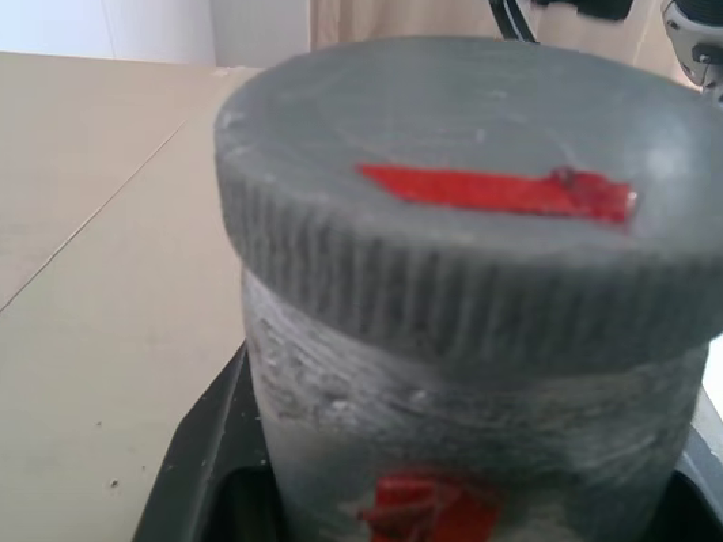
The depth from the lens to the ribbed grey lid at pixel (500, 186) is 5.2 cm.
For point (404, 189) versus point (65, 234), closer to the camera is point (404, 189).
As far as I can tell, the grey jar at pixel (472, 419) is 5.6 cm from the camera.
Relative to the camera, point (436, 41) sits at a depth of 8.2 cm.
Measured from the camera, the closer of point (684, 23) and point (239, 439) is point (239, 439).
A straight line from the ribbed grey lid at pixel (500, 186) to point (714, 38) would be 24.6 cm long.
